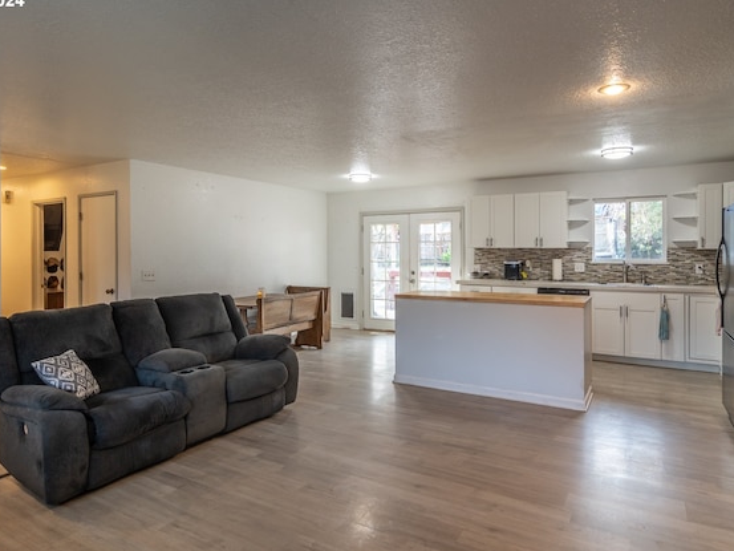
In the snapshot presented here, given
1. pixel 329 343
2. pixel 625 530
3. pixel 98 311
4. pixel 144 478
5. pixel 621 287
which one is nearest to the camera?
pixel 625 530

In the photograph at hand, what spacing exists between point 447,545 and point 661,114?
11.5 feet

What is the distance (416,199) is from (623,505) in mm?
5788

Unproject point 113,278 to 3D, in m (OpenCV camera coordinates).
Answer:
(-2.98, 0.03, 5.68)

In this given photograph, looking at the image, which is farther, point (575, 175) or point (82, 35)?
point (575, 175)

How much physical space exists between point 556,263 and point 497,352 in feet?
8.51

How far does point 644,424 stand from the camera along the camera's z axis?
11.8 ft

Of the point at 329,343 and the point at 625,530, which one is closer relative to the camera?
the point at 625,530

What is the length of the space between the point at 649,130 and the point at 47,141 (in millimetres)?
5608

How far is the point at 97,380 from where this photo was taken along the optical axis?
129 inches

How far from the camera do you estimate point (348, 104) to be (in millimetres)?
3460

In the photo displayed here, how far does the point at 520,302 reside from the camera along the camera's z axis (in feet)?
13.7

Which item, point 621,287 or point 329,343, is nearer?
point 621,287

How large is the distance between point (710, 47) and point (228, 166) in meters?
5.01

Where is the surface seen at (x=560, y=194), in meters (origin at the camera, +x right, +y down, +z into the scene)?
(2.57, -1.07, 6.07)

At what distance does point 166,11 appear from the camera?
2.17 meters

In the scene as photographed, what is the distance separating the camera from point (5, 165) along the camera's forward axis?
5828 millimetres

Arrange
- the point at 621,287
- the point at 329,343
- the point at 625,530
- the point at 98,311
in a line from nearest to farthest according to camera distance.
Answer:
1. the point at 625,530
2. the point at 98,311
3. the point at 621,287
4. the point at 329,343

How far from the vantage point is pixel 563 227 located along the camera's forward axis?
6.08 meters

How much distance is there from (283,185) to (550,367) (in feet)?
16.6

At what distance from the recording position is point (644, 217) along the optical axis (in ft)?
19.4

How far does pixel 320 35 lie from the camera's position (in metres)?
2.38

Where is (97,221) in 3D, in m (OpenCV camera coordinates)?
(-3.24, -0.66, 5.80)
